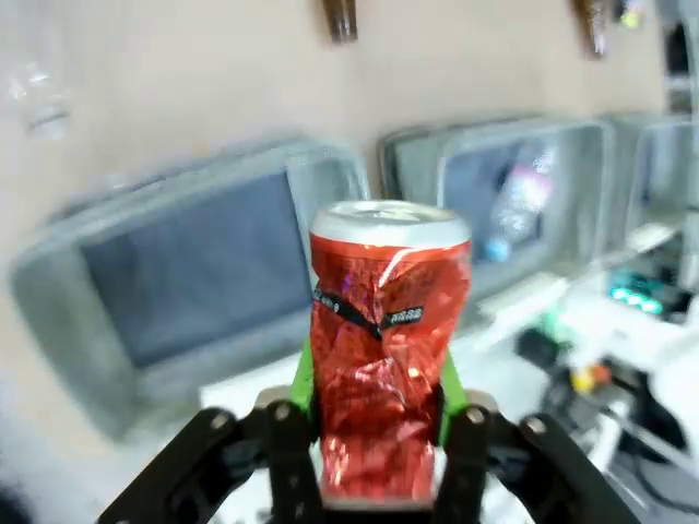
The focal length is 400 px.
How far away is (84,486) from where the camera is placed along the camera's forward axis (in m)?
0.391

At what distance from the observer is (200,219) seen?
354 millimetres

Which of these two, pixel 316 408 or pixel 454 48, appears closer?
pixel 316 408

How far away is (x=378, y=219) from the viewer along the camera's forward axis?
109 millimetres

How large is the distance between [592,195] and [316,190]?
37.2cm

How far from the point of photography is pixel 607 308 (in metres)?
0.766

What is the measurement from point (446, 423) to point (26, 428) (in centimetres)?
49.9

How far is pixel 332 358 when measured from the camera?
0.118m

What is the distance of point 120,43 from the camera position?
27.7cm

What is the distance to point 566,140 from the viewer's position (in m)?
0.461

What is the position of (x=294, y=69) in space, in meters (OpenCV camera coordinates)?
(-0.053, -0.193, 0.349)

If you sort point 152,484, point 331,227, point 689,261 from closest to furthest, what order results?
1. point 152,484
2. point 331,227
3. point 689,261

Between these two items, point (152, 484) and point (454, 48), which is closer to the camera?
point (152, 484)

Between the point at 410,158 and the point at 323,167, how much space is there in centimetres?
8.3

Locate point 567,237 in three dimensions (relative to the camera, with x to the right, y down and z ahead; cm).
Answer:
(31.7, -4.4, 51.6)

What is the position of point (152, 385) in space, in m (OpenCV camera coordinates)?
(-0.212, 0.127, 0.377)

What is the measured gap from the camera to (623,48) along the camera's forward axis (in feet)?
1.687

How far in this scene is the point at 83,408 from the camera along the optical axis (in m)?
0.271

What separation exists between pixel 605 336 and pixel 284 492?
2.907 ft

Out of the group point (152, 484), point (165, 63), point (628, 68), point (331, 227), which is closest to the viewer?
point (152, 484)

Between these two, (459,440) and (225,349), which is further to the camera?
(225,349)

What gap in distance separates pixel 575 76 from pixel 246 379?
61.0cm

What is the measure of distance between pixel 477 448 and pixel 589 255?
0.506 meters
